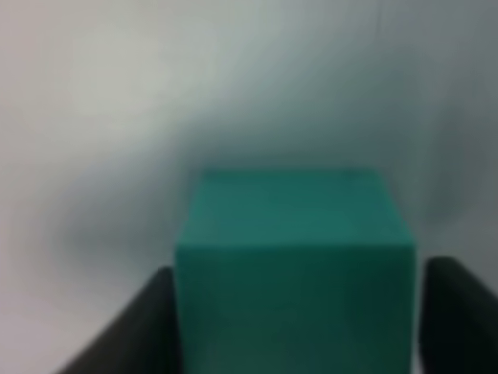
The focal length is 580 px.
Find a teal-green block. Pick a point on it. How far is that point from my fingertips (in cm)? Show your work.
Where the fingertips would meet: pixel (294, 290), depth ≈ 12.0 cm
Teal-green block: pixel (295, 241), depth ≈ 9.8 cm
Forward = object depth - fingertip depth = 9.8 - 12.0 = -2.2 cm
Right of the fingertips ≈ 0.0 cm
Down from the fingertips ≈ -1.4 cm
Total distance = √(forward² + right² + down²) = √((-2.2)² + 0.0² + (-1.4)²) = 2.6 cm
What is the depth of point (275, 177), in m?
0.123
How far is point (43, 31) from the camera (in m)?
0.115
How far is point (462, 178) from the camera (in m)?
0.125
